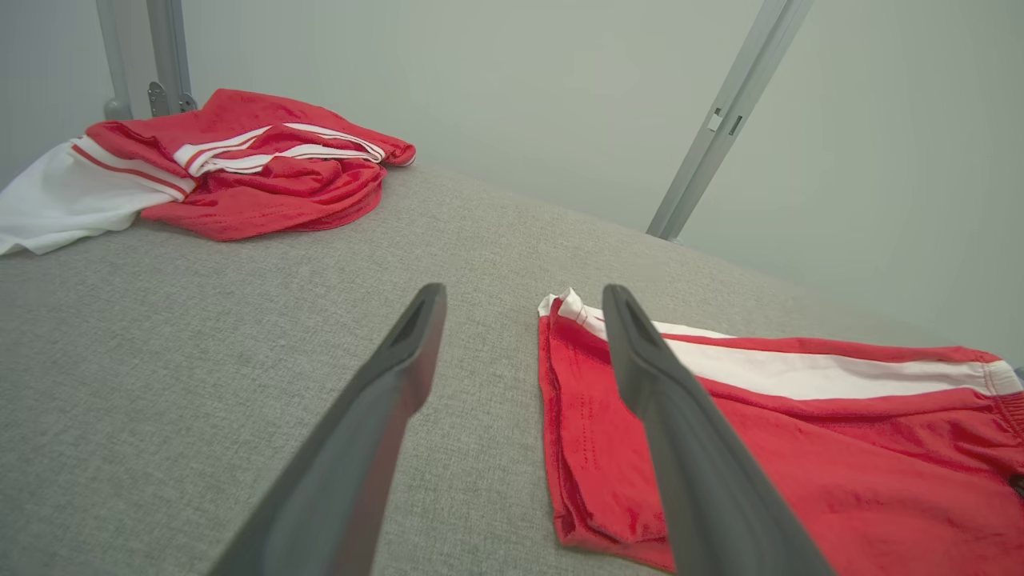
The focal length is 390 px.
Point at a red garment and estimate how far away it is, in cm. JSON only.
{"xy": [275, 162], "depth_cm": 30.4}
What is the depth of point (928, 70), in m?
0.60
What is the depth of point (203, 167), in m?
0.27
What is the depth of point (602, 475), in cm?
18.8
